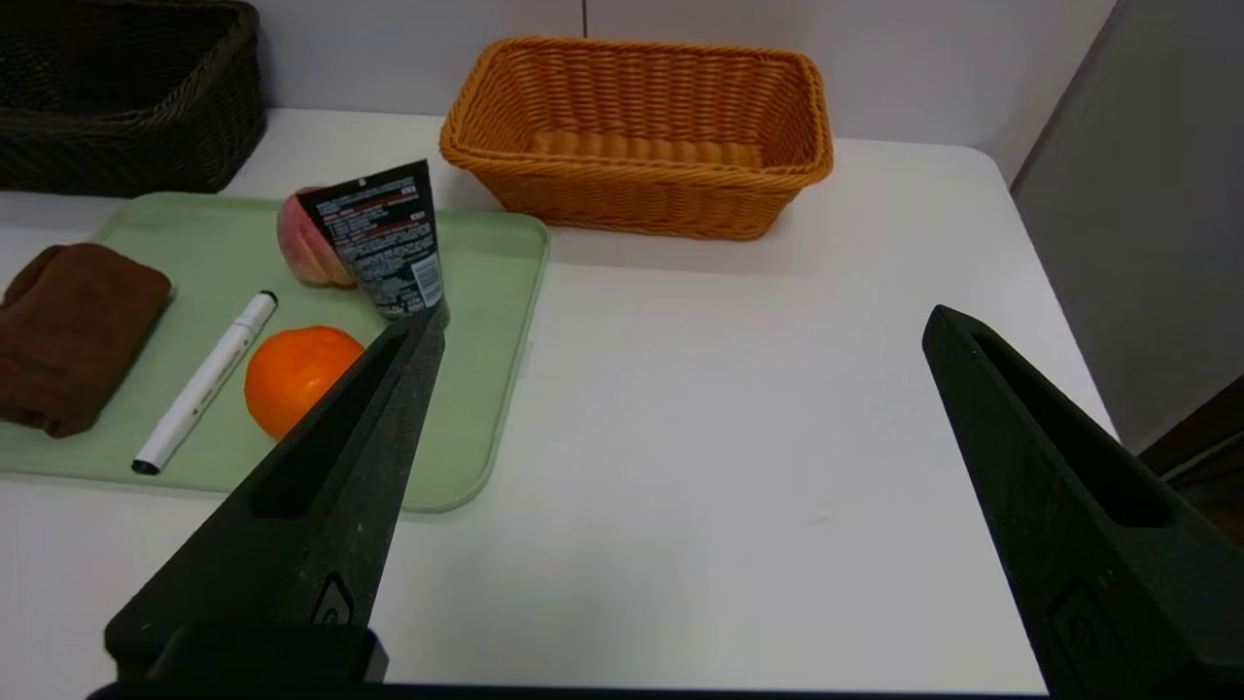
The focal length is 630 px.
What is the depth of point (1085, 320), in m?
0.840
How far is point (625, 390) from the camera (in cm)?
42.9
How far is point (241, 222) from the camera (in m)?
0.533
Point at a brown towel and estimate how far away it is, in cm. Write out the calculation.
Position in the image: (84, 297)
Opposite edges: (17, 421), (110, 251)
Size in pixels = √((110 − 17)² + (421 − 251)²) = 194 px
Actual size ≈ 12.4 cm
Distance = focal length × actual size ÷ size in pixels = 630 × 12.4 ÷ 194 = 40.3 cm
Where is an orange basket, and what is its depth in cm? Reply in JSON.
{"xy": [658, 139], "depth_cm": 60.3}
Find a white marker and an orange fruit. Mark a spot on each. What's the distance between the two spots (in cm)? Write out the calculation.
White marker: at (191, 402), depth ≈ 40.6 cm
Orange fruit: at (304, 358), depth ≈ 35.7 cm
Offset across the image ≈ 10.3 cm
Depth offset = 40.6 − 35.7 = 4.9 cm
Distance = √(offset across the image² + depth offset²) = √(10.3² + 4.9²) = 11.4 cm
